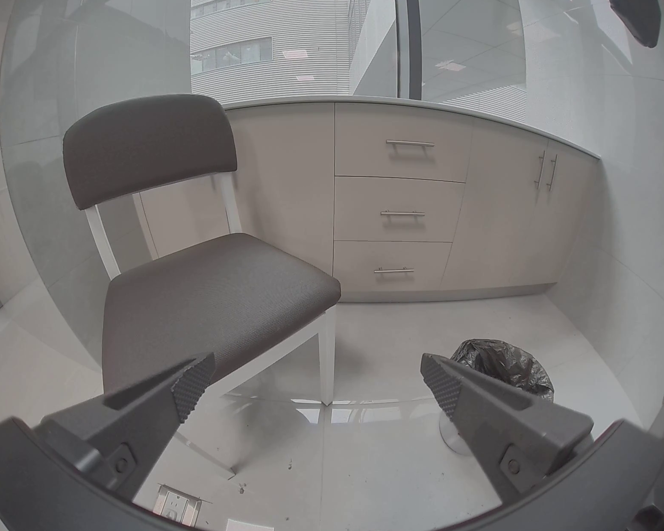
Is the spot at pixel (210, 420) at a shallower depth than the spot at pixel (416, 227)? Yes.
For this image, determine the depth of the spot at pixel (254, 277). 367 millimeters.
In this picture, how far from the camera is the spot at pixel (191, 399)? 69 millimeters.
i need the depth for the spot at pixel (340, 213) 719 millimeters.
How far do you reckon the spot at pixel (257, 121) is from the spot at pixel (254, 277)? 492 millimeters.
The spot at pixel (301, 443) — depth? 496 millimeters.
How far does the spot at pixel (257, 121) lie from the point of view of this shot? 553 millimeters.
